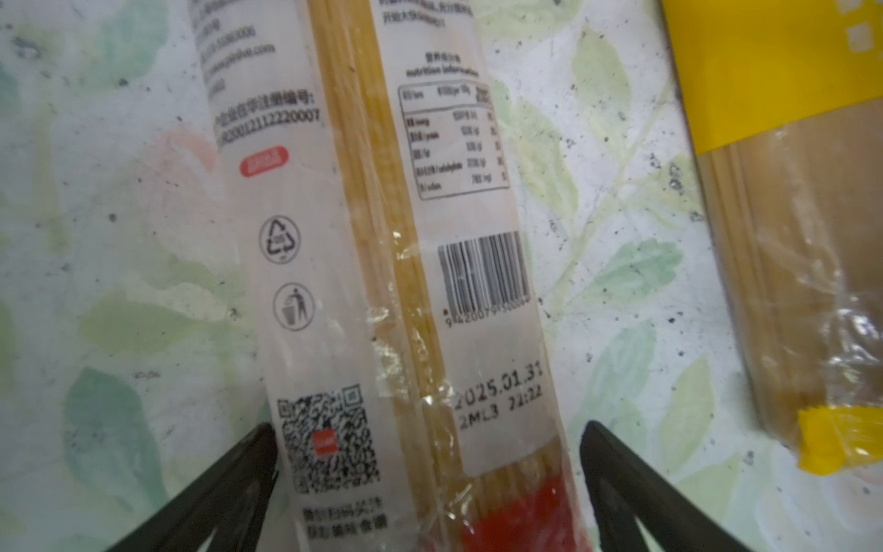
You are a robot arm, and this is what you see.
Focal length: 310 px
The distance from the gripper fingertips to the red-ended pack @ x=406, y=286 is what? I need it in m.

0.049

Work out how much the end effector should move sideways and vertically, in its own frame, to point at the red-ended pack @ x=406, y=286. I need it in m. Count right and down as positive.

-0.005, -0.048

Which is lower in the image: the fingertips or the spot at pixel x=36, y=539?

the spot at pixel x=36, y=539

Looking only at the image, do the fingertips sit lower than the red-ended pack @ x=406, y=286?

yes

